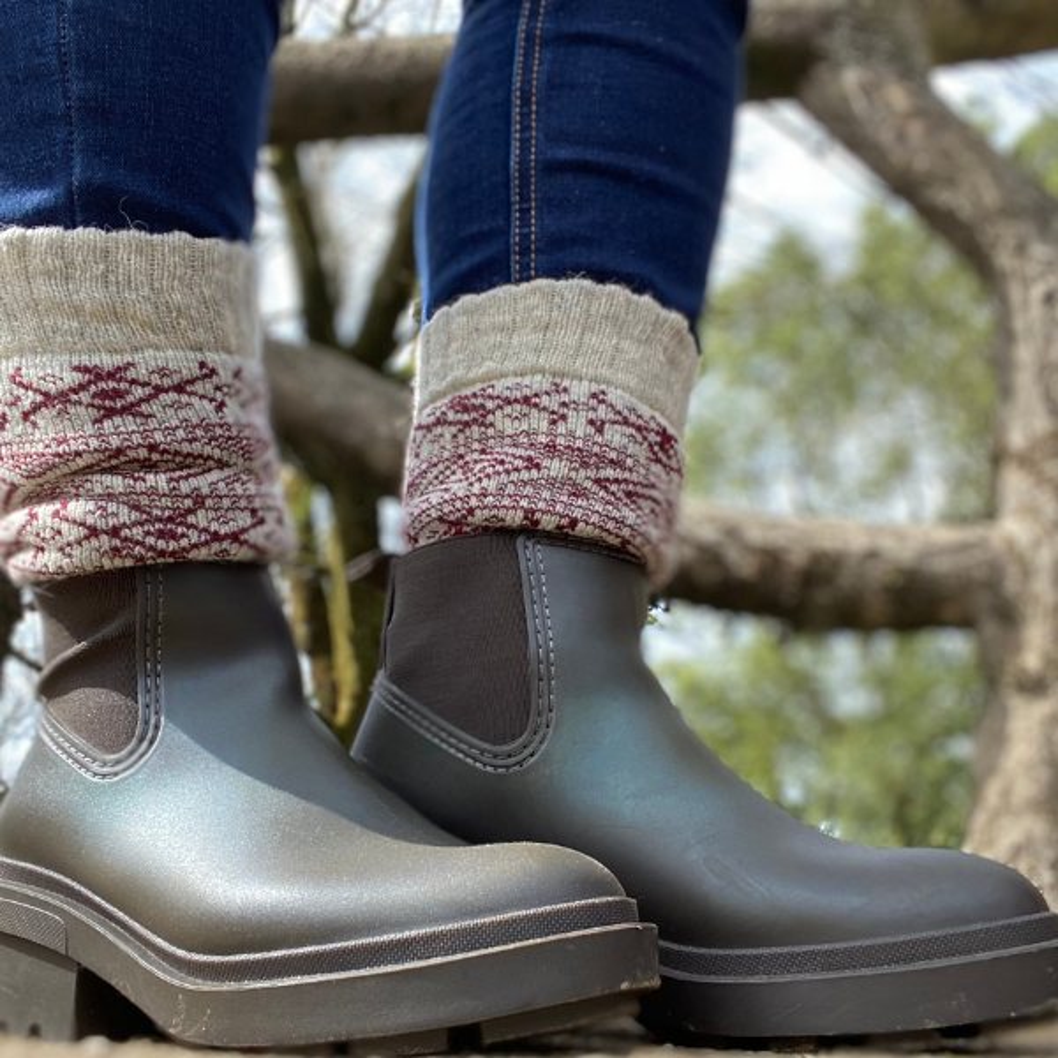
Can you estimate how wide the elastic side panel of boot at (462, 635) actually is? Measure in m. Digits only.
0.059

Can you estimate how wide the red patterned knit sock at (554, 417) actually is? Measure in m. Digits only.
0.107

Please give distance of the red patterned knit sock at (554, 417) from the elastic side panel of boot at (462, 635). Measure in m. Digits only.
0.100

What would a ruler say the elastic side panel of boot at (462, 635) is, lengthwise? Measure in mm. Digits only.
85

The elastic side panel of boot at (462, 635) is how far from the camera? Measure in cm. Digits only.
78.0

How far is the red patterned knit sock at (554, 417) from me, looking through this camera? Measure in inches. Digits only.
30.2

